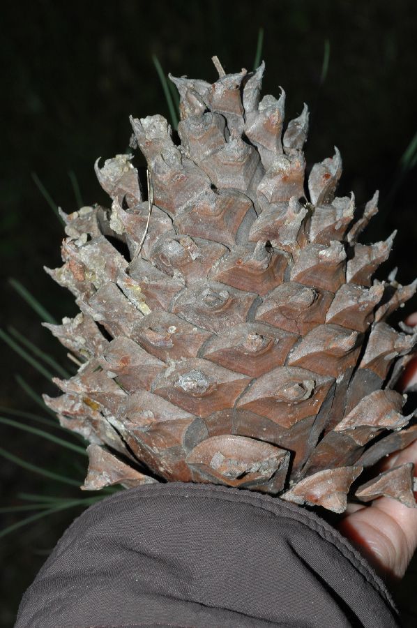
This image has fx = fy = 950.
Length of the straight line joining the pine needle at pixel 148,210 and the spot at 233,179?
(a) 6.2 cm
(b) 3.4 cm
(b) 3.4 cm
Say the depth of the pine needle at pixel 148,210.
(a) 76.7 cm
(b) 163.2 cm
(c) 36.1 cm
(c) 36.1 cm
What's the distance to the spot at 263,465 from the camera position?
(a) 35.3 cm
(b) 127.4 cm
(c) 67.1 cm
(a) 35.3 cm
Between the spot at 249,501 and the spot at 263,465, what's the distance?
1.7 cm
